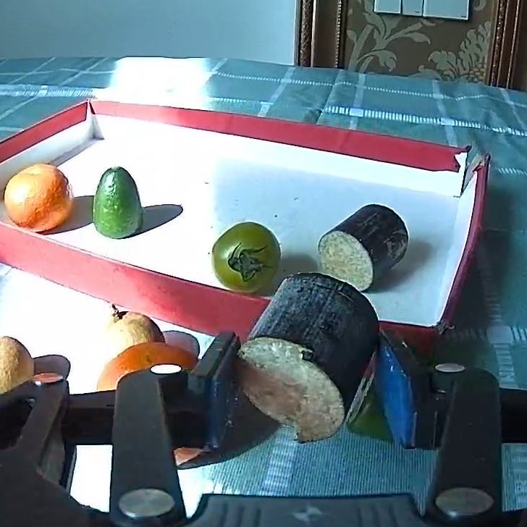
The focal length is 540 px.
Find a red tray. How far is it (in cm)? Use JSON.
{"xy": [197, 287], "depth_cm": 21.6}
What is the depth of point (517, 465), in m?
0.169
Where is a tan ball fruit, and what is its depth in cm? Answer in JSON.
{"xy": [3, 364], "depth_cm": 18.5}
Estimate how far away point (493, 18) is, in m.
0.898
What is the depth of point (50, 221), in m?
0.295
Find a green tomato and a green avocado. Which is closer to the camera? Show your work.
Green tomato: pixel (245, 258), depth ~ 24.6 cm
Green avocado: pixel (117, 203), depth ~ 29.3 cm
Depths: 24.6 < 29.3
Closer: green tomato
